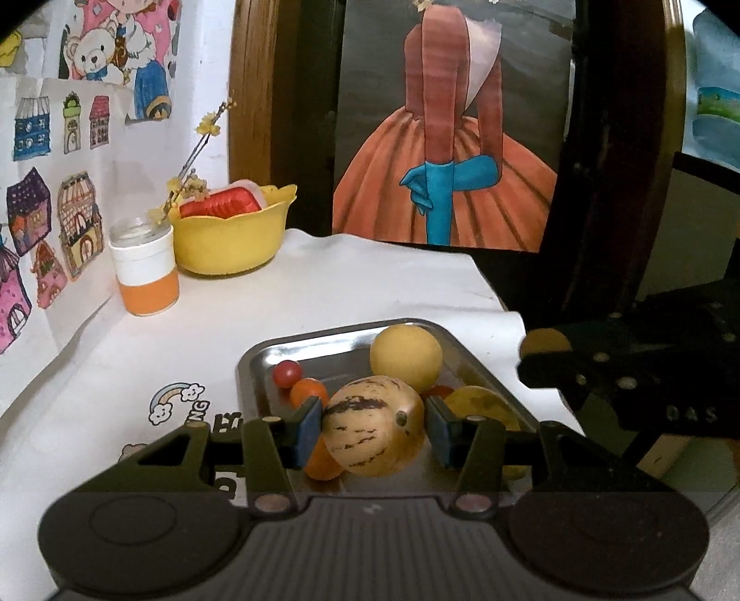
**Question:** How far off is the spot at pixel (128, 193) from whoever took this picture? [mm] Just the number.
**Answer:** 334

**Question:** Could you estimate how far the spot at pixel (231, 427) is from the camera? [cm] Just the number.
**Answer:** 23.6

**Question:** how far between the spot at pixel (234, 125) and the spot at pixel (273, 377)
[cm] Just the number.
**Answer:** 46.5

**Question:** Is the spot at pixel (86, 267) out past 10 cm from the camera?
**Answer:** yes

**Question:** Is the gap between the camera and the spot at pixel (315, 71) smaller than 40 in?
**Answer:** yes

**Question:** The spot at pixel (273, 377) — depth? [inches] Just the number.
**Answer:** 10.7

